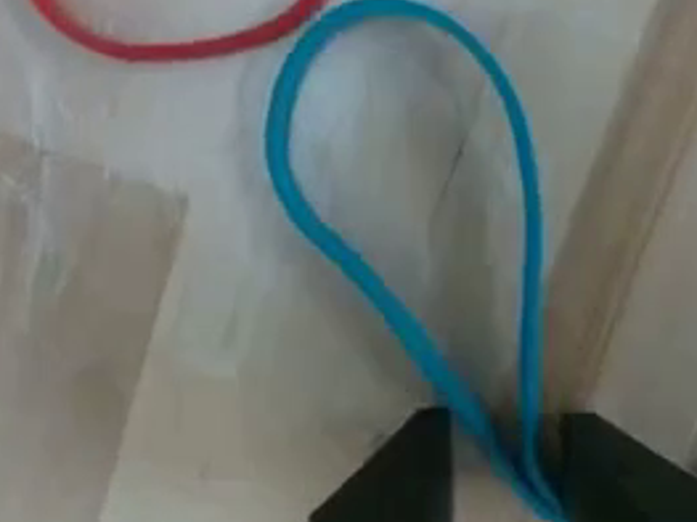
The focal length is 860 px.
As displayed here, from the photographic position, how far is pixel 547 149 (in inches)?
3.65

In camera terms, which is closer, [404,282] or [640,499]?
[640,499]

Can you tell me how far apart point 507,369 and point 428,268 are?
1.5 cm

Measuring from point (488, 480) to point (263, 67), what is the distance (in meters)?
0.054

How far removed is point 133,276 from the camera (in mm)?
100

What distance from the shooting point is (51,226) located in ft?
0.329

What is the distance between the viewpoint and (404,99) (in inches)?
3.68

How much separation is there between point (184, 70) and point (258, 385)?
0.036 m

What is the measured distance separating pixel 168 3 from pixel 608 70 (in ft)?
0.153

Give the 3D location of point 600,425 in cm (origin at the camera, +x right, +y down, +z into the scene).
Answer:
(2.9, 1.9, 9.6)

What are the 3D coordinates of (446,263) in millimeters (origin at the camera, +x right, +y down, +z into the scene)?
(11, 0, 96)

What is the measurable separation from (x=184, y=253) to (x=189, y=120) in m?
0.015

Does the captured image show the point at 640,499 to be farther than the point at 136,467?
No

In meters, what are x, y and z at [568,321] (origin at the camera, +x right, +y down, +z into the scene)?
(0.025, 0.007, 0.096)

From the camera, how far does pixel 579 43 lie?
90 millimetres

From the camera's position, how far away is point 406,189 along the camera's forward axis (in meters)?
0.095

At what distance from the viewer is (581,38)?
3.55 inches

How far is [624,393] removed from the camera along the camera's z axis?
97 millimetres

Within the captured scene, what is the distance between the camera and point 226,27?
9.4 cm
